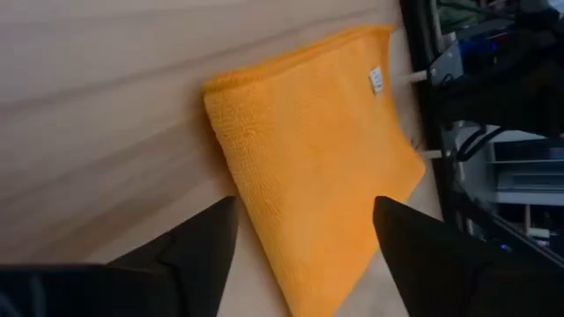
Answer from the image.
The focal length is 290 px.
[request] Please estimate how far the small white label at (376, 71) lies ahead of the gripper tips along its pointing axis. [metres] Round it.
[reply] 0.17 m
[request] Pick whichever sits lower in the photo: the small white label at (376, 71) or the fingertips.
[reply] the fingertips
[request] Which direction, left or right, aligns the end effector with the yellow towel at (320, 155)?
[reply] right
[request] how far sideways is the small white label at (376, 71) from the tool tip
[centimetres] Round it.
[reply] right: 7 cm
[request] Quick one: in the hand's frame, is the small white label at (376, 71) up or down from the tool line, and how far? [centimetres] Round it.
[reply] up: 4 cm
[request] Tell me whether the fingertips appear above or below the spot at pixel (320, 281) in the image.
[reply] above
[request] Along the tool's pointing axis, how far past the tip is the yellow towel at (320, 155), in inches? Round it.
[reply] 3 in
